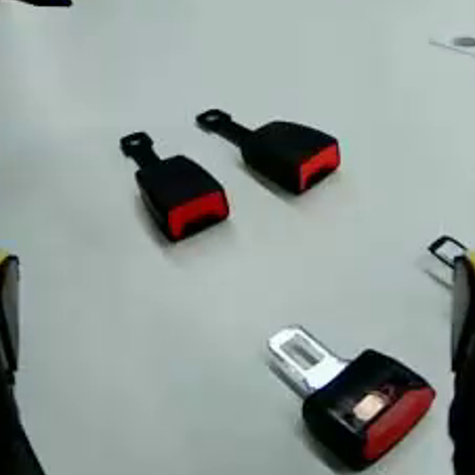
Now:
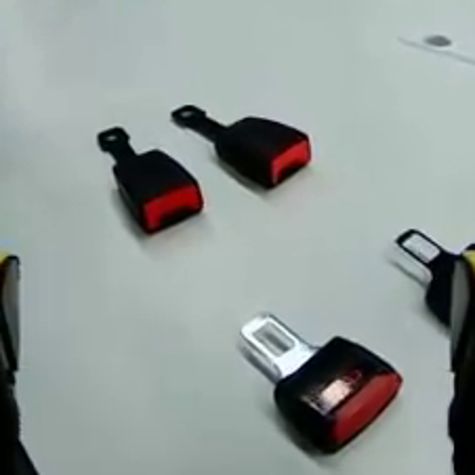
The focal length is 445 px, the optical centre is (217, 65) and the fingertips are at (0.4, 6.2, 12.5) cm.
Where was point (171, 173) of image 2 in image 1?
[196, 179]
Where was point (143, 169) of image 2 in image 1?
[168, 174]
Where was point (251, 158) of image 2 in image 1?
[278, 163]
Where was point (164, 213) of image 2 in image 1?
[189, 220]
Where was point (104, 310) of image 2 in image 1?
[126, 321]
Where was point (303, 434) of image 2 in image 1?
[332, 450]
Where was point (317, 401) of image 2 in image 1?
[347, 418]
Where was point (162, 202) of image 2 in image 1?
[187, 210]
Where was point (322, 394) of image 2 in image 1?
[353, 409]
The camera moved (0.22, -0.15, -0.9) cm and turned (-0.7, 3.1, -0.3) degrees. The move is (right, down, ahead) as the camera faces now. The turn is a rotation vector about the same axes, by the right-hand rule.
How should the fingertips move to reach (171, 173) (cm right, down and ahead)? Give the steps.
In image 1: (196, 179)
Lens distortion: small
With the camera's turn undone = (196, 179) rotated by (0.7, -3.1, 0.3) degrees = (171, 173)
Shift in x = 171 - 171 = 0 px, too small to triangulate
Depth by eye ≈ 31.8 cm
Right of the camera ≈ -3.4 cm
Down from the camera ≈ 8.0 cm
From the fingertips = (right, down, depth) - fingertips = (-3.4, 8.0, 31.8) - (0.4, 6.2, 12.5) = (-3.8, 1.8, 19.3) cm
Between the fingers? no
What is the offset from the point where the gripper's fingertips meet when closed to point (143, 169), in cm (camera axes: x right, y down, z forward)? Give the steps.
In image 1: (168, 174)
Lens distortion: small
With the camera's turn undone = (168, 174) rotated by (0.7, -3.1, 0.3) degrees = (143, 169)
Shift in x = 143 - 143 = 0 px, too small to triangulate
Depth by eye ≈ 32.5 cm
Right of the camera ≈ -5.6 cm
Down from the camera ≈ 7.8 cm
From the fingertips = (right, down, depth) - fingertips = (-5.6, 7.8, 32.5) - (0.4, 6.2, 12.5) = (-6.0, 1.6, 20.0) cm
Between the fingers? no
